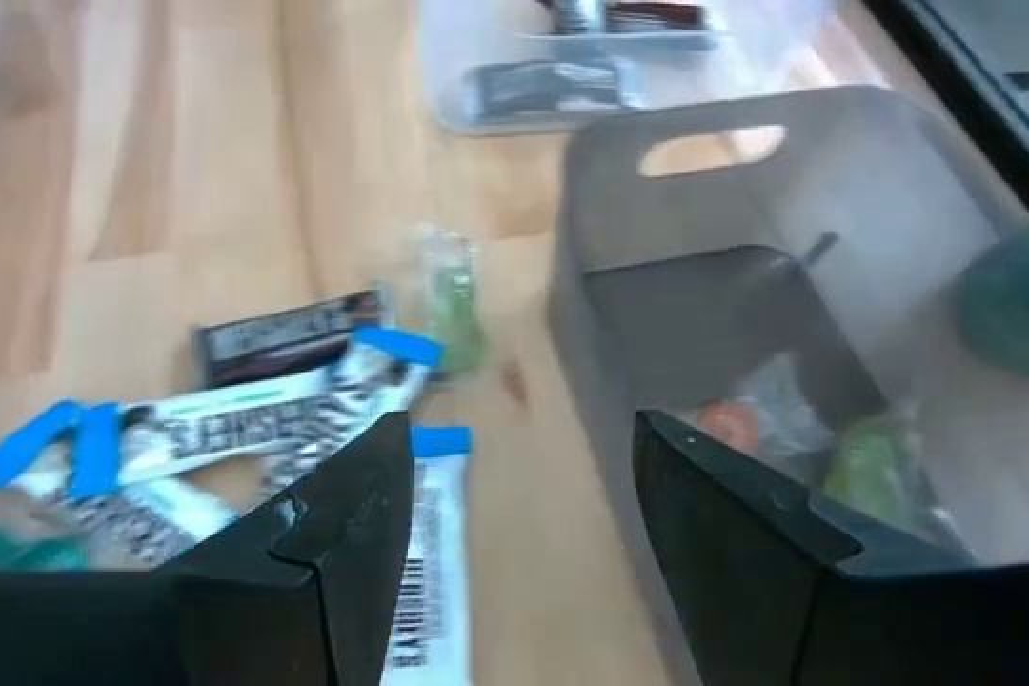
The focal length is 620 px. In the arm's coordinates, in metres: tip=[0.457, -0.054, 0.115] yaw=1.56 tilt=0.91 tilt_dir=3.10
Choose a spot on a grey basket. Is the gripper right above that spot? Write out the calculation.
Grey basket: pixel (789, 286)
Where the gripper would land: (496, 574)
Offset right in the image ≈ 0.130 m
Offset up in the image ≈ 0.119 m
Image right, in the arm's axes = (cos(yaw), sin(yaw)) = (cos(1.56), sin(1.56)) = (0.011, 1.000)
Image up, in the arm's axes = (-sin(yaw), cos(yaw)) = (-1.000, 0.011)
Move = offset right × image right + offset up × image up = 0.130 × (0.011, 1.000) + 0.119 × (-1.000, 0.011) = (-0.118, 0.131) m
Goal = tip + move = (0.457, -0.054) + (-0.118, 0.131) = (0.339, 0.077) m
Distance to move = √((-0.118)² + 0.131²) = 0.176 m
Lined up (within 0.02 m)? 0.176 ≥ 0.02, so no
